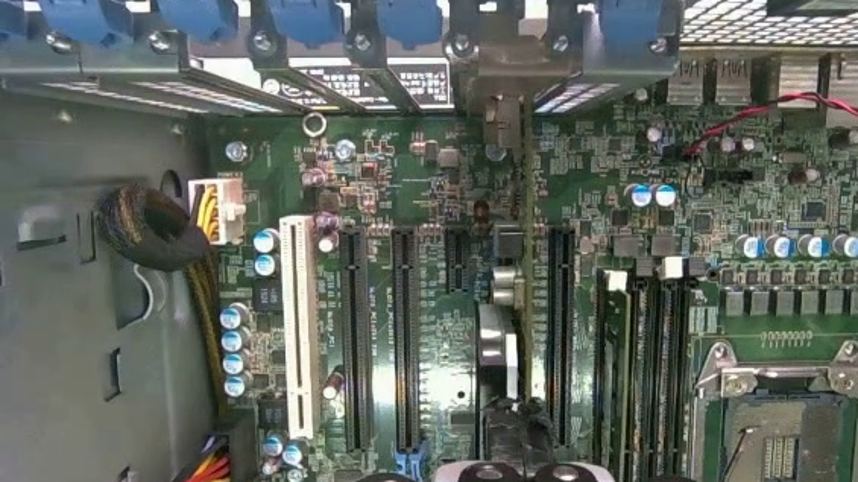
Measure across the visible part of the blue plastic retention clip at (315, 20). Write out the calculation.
Actual span ≈ 1.2 cm
Edges: (274, 20), (342, 20)
Span in the image = 342 - 274 = 68 px
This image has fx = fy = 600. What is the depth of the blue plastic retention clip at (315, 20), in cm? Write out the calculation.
Distance = focal length × actual span / span in the image = 600 × 1.2 / 68 = 10.6 cm
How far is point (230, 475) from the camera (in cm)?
22.1
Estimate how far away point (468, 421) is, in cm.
24.6
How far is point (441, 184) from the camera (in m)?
0.234
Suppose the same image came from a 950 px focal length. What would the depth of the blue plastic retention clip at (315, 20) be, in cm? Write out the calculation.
Distance = focal length × actual span / span in the image = 950 × 1.2 / 68 = 16.8 cm
